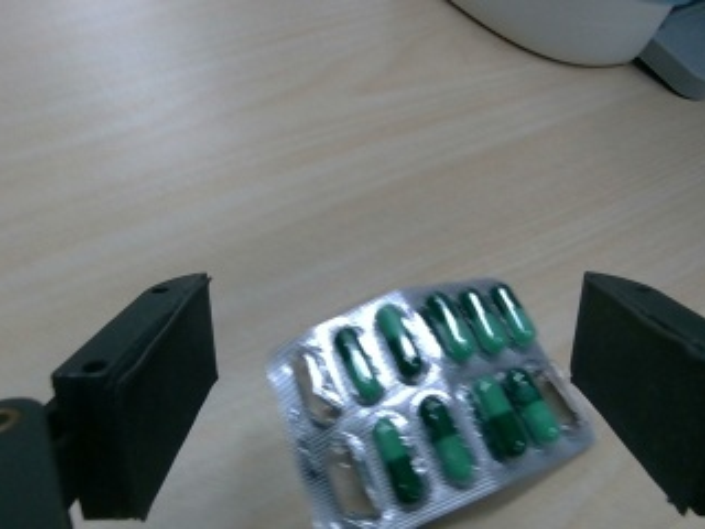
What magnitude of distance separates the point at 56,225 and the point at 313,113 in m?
0.108

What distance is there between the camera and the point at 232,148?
192 mm

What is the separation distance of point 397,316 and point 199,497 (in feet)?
0.238

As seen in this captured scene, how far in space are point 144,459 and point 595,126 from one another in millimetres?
219

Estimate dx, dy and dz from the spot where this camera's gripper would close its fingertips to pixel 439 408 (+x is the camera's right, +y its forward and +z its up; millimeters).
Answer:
(13, 16, -32)

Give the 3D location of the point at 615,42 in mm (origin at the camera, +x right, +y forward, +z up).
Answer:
(121, 217, 102)

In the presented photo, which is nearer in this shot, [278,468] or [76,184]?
[278,468]

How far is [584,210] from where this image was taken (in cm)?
18.6

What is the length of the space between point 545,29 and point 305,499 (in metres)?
0.223

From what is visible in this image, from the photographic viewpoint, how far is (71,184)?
0.177m

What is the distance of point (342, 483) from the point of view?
0.397ft

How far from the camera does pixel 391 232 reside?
0.572ft

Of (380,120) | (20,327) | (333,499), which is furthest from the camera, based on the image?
(380,120)

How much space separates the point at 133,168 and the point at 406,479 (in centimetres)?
14.7

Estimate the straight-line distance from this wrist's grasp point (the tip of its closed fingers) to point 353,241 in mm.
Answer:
61

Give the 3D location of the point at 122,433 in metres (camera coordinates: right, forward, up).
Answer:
(-0.030, 0.063, -0.022)

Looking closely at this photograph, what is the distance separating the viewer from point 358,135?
0.200 meters

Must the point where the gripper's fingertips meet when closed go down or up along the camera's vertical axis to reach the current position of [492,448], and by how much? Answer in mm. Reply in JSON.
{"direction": "down", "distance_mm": 41}

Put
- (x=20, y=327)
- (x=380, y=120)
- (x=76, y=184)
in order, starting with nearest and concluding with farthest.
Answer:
(x=20, y=327)
(x=76, y=184)
(x=380, y=120)

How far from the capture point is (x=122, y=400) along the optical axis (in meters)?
0.063

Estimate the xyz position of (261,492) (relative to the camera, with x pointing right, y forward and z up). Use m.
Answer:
(-0.024, 0.126, -0.060)

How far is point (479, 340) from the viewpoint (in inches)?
5.59

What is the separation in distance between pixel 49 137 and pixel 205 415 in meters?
0.133

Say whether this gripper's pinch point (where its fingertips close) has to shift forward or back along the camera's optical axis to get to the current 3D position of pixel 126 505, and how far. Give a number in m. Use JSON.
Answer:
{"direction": "back", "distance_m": 0.047}

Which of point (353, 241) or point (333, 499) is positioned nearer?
point (333, 499)

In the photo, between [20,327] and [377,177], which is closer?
[20,327]

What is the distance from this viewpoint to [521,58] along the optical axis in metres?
0.236
